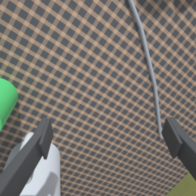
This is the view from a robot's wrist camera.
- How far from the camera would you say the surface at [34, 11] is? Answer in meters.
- Around 0.167m.
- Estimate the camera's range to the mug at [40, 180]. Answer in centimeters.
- Around 17.3cm.
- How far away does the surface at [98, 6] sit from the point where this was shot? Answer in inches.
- Around 7.0in.
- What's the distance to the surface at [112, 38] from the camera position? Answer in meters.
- Around 0.195m.
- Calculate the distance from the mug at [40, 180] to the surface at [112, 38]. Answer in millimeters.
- Around 180mm.
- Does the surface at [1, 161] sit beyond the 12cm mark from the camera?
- Yes.
